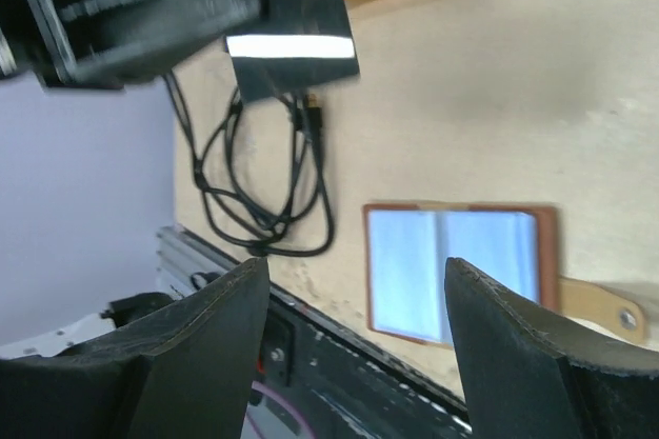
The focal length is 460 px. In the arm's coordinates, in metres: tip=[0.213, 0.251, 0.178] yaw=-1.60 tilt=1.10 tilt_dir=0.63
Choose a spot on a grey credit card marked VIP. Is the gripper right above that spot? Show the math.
Grey credit card marked VIP: at (291, 52)
Going straight down, the gripper lands at: (581, 234)
Offset right in the image ≈ -0.049 m
Offset up in the image ≈ 0.083 m
Image right, in the arm's axes = (cos(yaw), sin(yaw)) = (cos(-1.60), sin(-1.60)) = (-0.029, -1.000)
Image up, in the arm's axes = (-sin(yaw), cos(yaw)) = (1.000, -0.029)
Move = offset right × image right + offset up × image up = -0.049 × (-0.029, -1.000) + 0.083 × (1.000, -0.029) = (0.084, 0.047) m
Target = tip + move = (0.213, 0.251) + (0.084, 0.047) = (0.297, 0.298) m
Distance to move = √(0.084² + 0.047²) = 0.096 m
Lined up (within 0.02 m)? 0.096 ≥ 0.02, so no
